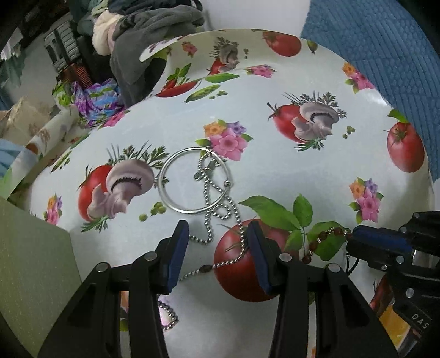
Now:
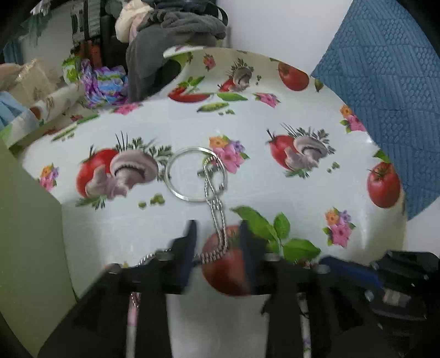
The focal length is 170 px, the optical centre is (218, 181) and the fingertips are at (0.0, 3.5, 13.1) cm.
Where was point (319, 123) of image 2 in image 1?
[323, 86]
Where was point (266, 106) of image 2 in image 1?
[261, 78]
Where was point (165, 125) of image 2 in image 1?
[155, 125]
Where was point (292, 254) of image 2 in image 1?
[318, 241]
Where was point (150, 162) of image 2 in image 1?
[144, 169]
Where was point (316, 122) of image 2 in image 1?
[320, 85]
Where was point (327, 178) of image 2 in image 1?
[344, 145]
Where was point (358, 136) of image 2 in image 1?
[367, 95]
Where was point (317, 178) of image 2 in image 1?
[333, 146]
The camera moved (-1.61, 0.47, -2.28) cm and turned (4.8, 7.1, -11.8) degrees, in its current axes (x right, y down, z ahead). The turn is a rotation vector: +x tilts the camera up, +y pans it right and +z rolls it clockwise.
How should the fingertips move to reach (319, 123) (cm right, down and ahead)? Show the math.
Match in image 1: (323, 86)
Lens distortion: too large to triangulate
Estimated depth: about 23.6 cm
Right of the camera: about 17.1 cm
Down from the camera: about -9.8 cm
From the fingertips = (right, down, depth) - fingertips = (17.1, -9.8, 23.6) - (0.0, 3.5, 13.1) = (17.1, -13.3, 10.5) cm
Between the fingers? no
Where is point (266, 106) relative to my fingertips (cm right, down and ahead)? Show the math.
Match in image 1: (261, 78)
Lens distortion: too large to triangulate
Estimated depth: about 26.7 cm
Right of the camera: about 8.5 cm
Down from the camera: about -13.3 cm
From the fingertips = (right, down, depth) - fingertips = (8.5, -13.3, 26.7) - (0.0, 3.5, 13.1) = (8.5, -16.8, 13.6) cm
Between the fingers? no
